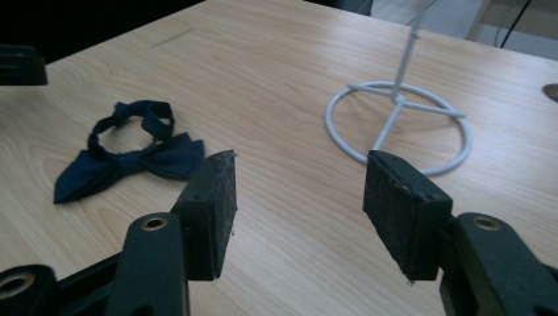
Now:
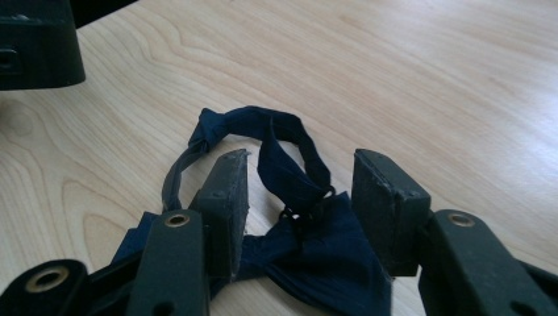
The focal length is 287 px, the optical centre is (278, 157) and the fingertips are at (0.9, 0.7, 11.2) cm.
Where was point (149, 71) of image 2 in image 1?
[87, 90]
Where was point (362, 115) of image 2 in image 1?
[211, 104]
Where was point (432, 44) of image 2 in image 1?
[261, 68]
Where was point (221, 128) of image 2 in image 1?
[127, 112]
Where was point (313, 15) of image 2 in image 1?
[196, 55]
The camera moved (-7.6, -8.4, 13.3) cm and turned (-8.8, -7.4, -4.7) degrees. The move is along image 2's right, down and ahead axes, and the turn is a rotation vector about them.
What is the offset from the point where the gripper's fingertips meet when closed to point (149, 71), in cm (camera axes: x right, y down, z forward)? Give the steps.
In image 1: (87, 90)
Lens distortion: small
Without the rotation = (87, 90) rotated by (8.8, 7.4, 4.7) degrees = (136, 34)
Shift in y = 34 - 71 = -37 px
Pixels from centre = 34 - 157 = -123 px
Depth = (focal length × move down - pixels from centre × move ahead) / shift = (287 × (-8.4) - (-123) × 13.3) / (-37) = (-2410.8 - (-1635.9)) / (-37) = -774.9 / (-37) = 20.9 cm
Right of the camera = (x - centre x) × depth / focal length = (149 - 278) × 20.9 / 287 = -9.4 cm
Down from the camera = (y - centre y) × depth / focal length = (71 - 157) × 20.9 / 287 = -6.3 cm
From the fingertips = (right, down, depth) - fingertips = (-9.4, -6.3, 20.9) - (0.9, 0.7, 11.2) = (-10.3, -7.0, 9.7) cm
Between the fingers? no
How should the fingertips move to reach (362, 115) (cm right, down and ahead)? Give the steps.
In image 1: (211, 104)
Lens distortion: small
Without the rotation = (211, 104) rotated by (8.8, 7.4, 4.7) degrees = (254, 54)
Shift in x = 254 - 362 = -108 px
Pixels from centre = 254 - 278 = -24 px
Depth = (focal length × move right - pixels from centre × move ahead) / shift = (287 × (-7.6) - (-24) × 13.3) / (-108) = (-2181.2 - (-319.2)) / (-108) = -1862 / (-108) = 17.2 cm
Right of the camera = (x - centre x) × depth / focal length = (362 - 278) × 17.2 / 287 = 5.0 cm
Down from the camera = (y - centre y) × depth / focal length = (115 - 157) × 17.2 / 287 = -2.5 cm
From the fingertips = (right, down, depth) - fingertips = (5.0, -2.5, 17.2) - (0.9, 0.7, 11.2) = (4.1, -3.2, 6.0) cm
Between the fingers? no
